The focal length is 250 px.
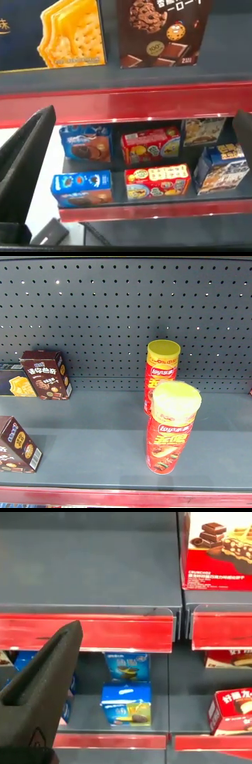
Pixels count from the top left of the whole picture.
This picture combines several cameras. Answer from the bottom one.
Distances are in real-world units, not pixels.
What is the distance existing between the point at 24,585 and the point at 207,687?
1.629 feet

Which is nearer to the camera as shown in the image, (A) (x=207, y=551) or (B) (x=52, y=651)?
(B) (x=52, y=651)

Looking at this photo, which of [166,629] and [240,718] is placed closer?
[166,629]

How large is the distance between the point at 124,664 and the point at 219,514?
0.438 meters

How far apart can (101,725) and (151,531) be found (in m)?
0.445

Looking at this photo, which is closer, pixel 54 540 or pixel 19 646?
pixel 19 646

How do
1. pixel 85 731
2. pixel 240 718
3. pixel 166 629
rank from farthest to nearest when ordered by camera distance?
pixel 85 731
pixel 240 718
pixel 166 629

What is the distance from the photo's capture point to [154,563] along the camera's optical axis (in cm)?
29.2

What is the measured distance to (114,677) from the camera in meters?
0.643

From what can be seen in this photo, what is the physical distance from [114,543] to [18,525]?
0.476 ft

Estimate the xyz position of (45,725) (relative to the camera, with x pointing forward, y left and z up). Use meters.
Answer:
(0.089, 0.026, -0.029)

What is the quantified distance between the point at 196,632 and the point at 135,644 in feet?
0.207

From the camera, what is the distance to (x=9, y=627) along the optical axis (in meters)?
0.271

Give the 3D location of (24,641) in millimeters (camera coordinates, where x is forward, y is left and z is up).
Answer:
(279, 104, -4)

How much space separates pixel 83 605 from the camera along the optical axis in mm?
261

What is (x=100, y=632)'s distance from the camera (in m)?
0.258

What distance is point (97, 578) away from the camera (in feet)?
0.936

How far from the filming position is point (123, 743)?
60.0 centimetres

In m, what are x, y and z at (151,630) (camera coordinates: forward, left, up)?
(0.249, -0.025, 0.007)

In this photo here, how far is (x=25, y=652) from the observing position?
23.70 inches

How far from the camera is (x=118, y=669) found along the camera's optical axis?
0.607 metres

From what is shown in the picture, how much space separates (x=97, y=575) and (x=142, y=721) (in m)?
0.385

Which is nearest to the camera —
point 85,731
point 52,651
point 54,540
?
point 52,651
